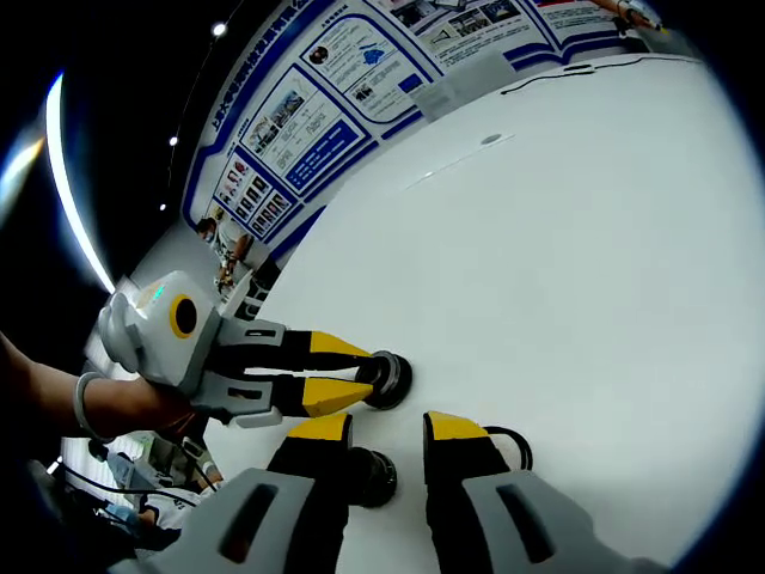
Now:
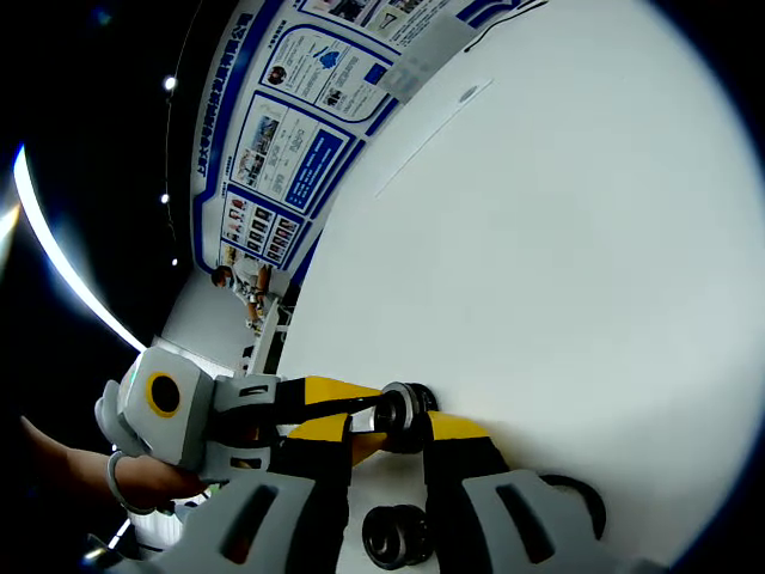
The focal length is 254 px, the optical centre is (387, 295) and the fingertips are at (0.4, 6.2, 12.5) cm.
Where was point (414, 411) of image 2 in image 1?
[396, 376]
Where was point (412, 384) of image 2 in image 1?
[398, 356]
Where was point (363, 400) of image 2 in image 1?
[357, 358]
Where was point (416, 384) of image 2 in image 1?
[400, 357]
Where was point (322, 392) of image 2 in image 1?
[325, 346]
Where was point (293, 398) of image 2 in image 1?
[298, 346]
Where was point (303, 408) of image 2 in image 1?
[306, 355]
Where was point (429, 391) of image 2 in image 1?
[409, 365]
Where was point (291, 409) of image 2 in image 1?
[295, 355]
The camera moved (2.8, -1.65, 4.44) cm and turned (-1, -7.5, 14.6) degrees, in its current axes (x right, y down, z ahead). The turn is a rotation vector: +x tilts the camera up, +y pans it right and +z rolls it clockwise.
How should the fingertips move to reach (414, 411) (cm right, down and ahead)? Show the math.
Match in image 1: (396, 376)
Lens distortion: too large to triangulate
Depth by eye: about 11.9 cm
Right of the camera: about 1.4 cm
Down from the camera: about 5.9 cm
Offset = (right, down, depth) - fingertips = (1.4, 5.9, 11.9) - (0.4, 6.2, 12.5) = (1.0, -0.3, -0.6) cm
If I closed now, would that point be between the fingertips? yes
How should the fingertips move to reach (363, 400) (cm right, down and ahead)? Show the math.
Match in image 1: (357, 358)
Lens distortion: too large to triangulate
Depth by eye: about 13.8 cm
Right of the camera: about -1.3 cm
Down from the camera: about 6.1 cm
Offset = (right, down, depth) - fingertips = (-1.3, 6.1, 13.8) - (0.4, 6.2, 12.5) = (-1.7, -0.1, 1.3) cm
If I closed now, would that point be between the fingertips? maybe
